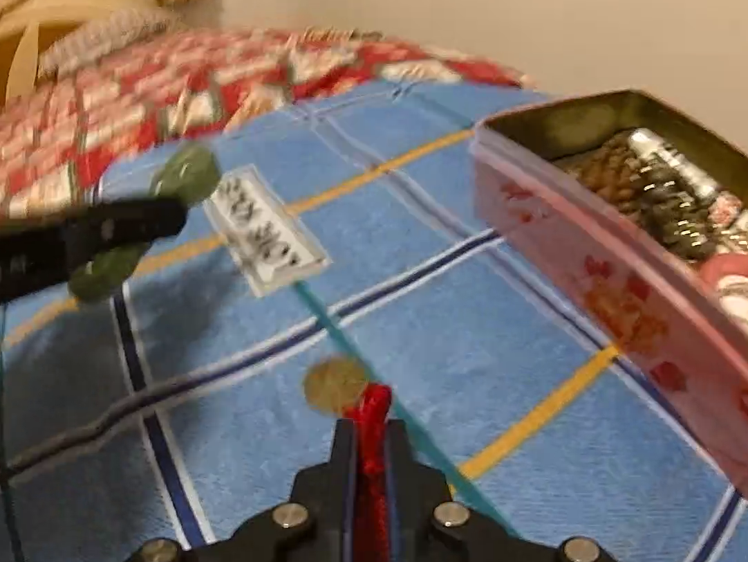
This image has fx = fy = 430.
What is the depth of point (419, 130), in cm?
24.6
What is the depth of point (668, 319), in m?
0.112
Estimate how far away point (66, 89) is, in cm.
81.7
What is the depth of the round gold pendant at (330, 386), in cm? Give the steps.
Real size ≈ 2.3 cm
Edge pixels: (316, 410), (350, 356)
Size in pixels = √((350 - 316)² + (410 - 356)²) = 64 px
Distance = focal length · real size / size in pixels = 430 · 2.3 / 64 = 15.5 cm
